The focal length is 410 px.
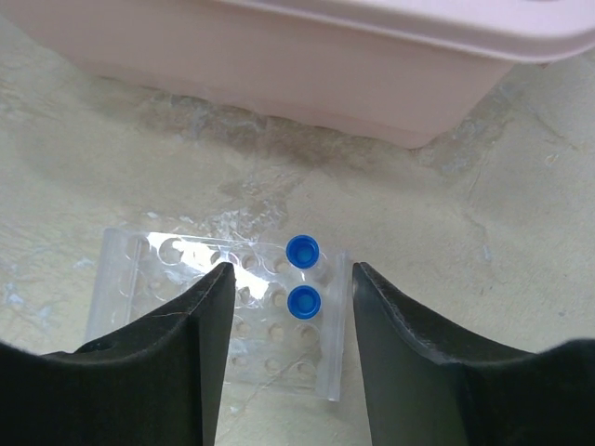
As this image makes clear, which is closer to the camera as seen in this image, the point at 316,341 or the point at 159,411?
the point at 159,411

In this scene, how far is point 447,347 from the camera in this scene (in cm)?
7.2

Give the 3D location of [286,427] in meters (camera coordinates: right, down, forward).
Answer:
(-0.006, 0.115, 0.224)

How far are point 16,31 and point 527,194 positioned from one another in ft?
1.202

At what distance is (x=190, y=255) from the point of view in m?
0.248

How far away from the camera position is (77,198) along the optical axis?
259 millimetres

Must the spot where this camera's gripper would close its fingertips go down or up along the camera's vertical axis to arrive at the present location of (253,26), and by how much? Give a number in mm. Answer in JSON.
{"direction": "up", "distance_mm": 93}

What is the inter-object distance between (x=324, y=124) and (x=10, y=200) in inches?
8.26

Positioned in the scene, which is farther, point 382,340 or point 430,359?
point 382,340

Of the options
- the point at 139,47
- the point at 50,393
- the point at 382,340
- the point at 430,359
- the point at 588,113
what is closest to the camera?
the point at 50,393

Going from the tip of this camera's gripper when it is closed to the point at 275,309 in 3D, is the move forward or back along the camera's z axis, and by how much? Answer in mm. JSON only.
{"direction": "forward", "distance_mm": 89}

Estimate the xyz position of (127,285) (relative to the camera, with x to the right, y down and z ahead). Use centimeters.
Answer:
(-10.4, 3.8, 24.6)

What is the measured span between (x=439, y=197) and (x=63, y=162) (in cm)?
24.3

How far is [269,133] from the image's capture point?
0.262 meters

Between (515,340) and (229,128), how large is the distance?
21.5 centimetres

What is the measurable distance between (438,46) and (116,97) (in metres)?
0.226

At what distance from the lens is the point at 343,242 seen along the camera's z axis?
245mm

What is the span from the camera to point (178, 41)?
0.184 meters

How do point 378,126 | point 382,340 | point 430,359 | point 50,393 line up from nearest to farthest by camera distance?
point 50,393, point 430,359, point 382,340, point 378,126

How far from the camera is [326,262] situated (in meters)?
0.242

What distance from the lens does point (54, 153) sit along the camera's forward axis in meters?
0.267

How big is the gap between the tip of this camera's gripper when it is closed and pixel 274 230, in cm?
10.0

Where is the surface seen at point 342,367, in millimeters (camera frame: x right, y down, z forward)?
(26, 83, 229)

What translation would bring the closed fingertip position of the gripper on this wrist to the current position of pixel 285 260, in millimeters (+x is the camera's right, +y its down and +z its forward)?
(-5, 5, 95)

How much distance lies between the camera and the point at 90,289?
246 millimetres

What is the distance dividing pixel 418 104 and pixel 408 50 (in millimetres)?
46

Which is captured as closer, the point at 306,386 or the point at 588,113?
the point at 306,386
